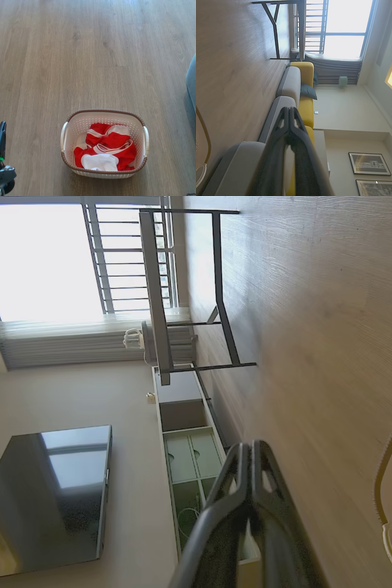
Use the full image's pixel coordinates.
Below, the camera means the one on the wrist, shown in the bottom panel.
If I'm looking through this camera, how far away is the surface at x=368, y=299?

approximately 80.1 centimeters

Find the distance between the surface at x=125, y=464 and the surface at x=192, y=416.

approximately 57.9 centimeters

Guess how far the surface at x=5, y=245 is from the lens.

approximately 363.9 centimeters

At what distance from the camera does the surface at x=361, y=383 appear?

approximately 85.9 centimeters

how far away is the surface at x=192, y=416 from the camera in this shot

approximately 243.9 centimeters

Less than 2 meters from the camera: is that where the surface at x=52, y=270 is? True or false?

false

